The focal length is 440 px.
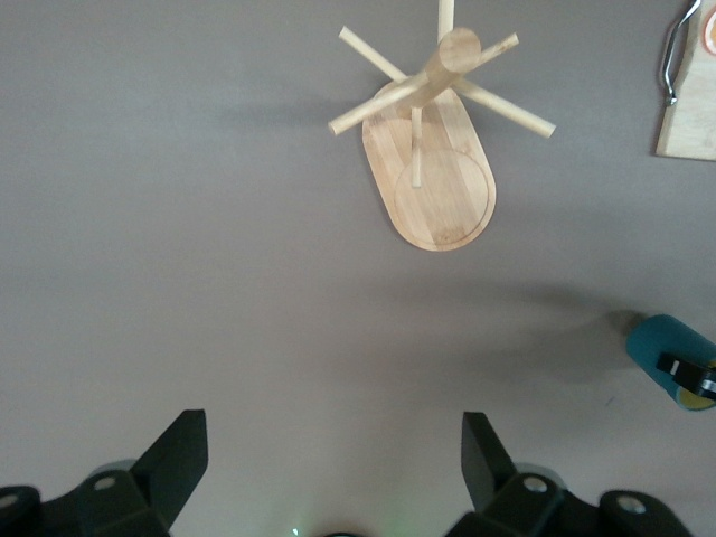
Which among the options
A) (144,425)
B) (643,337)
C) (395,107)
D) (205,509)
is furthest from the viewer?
(205,509)

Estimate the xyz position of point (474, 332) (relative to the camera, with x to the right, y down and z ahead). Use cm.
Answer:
(15.8, 8.3, 60.4)

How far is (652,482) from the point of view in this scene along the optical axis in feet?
2.213

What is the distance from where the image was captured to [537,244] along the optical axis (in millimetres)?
574

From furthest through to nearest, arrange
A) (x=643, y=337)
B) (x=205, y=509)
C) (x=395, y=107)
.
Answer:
(x=205, y=509)
(x=643, y=337)
(x=395, y=107)

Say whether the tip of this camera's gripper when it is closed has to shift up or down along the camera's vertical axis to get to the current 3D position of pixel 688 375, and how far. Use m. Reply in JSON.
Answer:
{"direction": "down", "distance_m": 0.047}

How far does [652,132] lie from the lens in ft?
1.778

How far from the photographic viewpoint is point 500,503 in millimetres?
101

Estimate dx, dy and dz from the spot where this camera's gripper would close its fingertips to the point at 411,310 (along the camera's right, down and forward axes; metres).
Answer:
(0.078, -0.012, 0.430)

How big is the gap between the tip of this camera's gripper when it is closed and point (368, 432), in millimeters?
508

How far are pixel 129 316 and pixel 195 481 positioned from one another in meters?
0.518

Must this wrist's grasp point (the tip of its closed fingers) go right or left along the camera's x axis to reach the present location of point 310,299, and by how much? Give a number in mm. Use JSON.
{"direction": "left", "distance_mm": 58}

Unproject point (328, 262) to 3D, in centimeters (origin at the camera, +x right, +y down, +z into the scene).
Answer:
(-4.4, -1.4, 57.4)

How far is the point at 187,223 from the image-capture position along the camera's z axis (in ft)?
1.828

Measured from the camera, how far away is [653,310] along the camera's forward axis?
0.602m

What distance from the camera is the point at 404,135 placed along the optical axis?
526mm

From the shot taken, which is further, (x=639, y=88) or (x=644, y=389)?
(x=644, y=389)

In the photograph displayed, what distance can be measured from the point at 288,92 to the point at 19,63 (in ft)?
1.029

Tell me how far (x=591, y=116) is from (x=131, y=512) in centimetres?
60.8

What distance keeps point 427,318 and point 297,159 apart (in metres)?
0.272

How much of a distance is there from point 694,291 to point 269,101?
62.4 centimetres

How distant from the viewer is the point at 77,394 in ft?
2.017

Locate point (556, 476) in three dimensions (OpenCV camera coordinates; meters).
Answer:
(0.300, 0.312, 0.662)

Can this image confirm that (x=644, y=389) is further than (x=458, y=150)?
Yes

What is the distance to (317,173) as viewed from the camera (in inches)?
21.48

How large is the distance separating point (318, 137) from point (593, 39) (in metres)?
0.350

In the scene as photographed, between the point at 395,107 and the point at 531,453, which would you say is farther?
the point at 531,453
